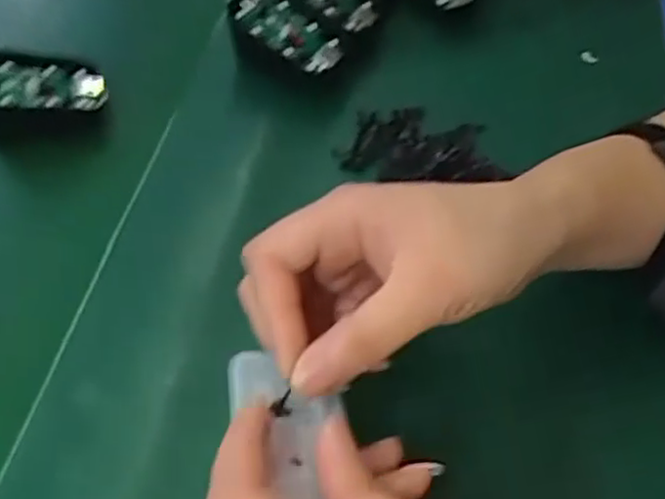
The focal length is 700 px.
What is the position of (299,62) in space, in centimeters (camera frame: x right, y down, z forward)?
(-1.9, -10.9, 41.1)

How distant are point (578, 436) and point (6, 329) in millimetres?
292

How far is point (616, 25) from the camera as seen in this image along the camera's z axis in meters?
0.54

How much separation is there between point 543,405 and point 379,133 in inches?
6.90

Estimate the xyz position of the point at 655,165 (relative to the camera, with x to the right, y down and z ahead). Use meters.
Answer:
(0.138, -0.036, 0.296)

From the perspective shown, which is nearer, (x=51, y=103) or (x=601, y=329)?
(x=601, y=329)

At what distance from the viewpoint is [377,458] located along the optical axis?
0.26m

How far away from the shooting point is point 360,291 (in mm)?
290

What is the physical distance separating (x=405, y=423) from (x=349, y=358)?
2.85 inches

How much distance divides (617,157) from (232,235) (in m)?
0.21

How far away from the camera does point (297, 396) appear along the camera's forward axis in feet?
0.81

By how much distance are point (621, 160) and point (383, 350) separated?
13.8 centimetres

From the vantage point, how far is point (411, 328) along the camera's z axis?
0.24m

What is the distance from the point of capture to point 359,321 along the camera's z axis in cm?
24.4

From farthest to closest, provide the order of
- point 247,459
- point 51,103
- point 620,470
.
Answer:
point 51,103 → point 620,470 → point 247,459

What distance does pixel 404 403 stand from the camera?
11.81 inches

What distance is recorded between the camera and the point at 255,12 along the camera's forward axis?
40.8cm

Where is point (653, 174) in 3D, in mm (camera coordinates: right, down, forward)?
(137, -32, 294)

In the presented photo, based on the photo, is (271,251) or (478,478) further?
(478,478)

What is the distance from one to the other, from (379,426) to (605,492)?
0.324 feet

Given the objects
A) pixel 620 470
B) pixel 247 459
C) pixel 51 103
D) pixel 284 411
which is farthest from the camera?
pixel 51 103

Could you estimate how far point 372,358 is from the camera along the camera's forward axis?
24.4 centimetres

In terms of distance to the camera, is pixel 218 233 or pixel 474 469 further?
pixel 218 233
